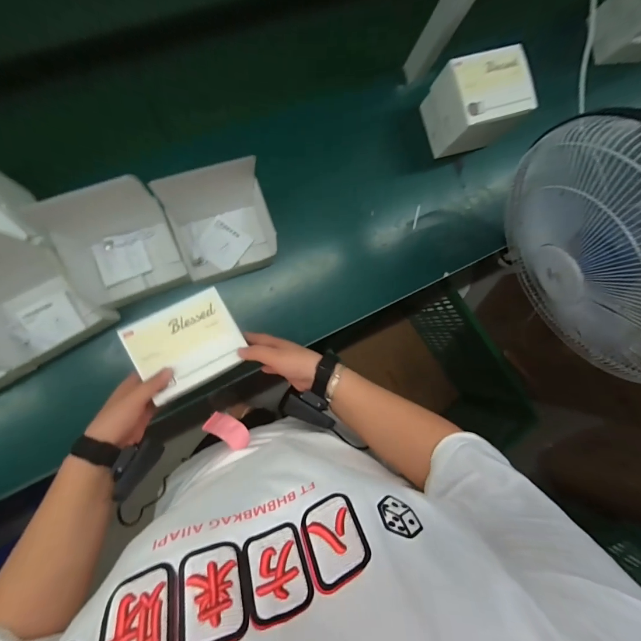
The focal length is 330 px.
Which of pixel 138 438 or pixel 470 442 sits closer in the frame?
pixel 470 442

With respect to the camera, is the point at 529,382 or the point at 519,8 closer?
the point at 519,8

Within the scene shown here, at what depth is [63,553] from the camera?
0.345 metres

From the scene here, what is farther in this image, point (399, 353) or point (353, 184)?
point (399, 353)

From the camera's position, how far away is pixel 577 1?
0.659 meters

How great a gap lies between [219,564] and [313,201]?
0.671 meters

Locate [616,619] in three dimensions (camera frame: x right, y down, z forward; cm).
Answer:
(16.5, 16.7, 18.2)

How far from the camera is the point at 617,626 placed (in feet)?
0.583

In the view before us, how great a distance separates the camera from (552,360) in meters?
1.367

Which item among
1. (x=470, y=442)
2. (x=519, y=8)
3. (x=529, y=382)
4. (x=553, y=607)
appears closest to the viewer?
(x=553, y=607)

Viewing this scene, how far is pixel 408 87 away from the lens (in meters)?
0.674

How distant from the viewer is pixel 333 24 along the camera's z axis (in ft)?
2.014

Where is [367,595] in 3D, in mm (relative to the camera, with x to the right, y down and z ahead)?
(28, 161, 191)

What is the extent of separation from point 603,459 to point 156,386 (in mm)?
1613

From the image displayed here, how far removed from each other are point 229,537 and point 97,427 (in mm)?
273

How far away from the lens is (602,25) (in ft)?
2.432

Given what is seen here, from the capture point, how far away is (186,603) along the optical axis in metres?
0.200

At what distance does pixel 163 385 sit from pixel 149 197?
0.263 m

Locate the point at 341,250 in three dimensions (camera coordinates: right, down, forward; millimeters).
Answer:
(49, -162, 750)

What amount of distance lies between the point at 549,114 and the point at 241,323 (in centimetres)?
88.5

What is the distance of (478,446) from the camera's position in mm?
346

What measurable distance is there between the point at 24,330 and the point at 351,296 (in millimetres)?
606

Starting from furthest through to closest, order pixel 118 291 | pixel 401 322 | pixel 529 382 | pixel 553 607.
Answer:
pixel 401 322 → pixel 529 382 → pixel 118 291 → pixel 553 607
